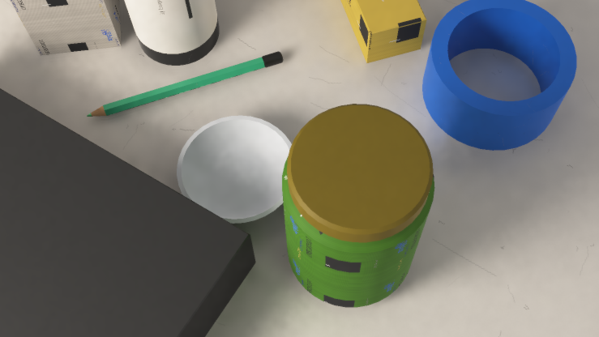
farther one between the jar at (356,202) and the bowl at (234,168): the bowl
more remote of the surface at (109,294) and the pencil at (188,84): the pencil at (188,84)
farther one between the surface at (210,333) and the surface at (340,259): the surface at (210,333)
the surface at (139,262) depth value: 45 centimeters
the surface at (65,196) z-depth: 47 centimeters
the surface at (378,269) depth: 42 centimeters
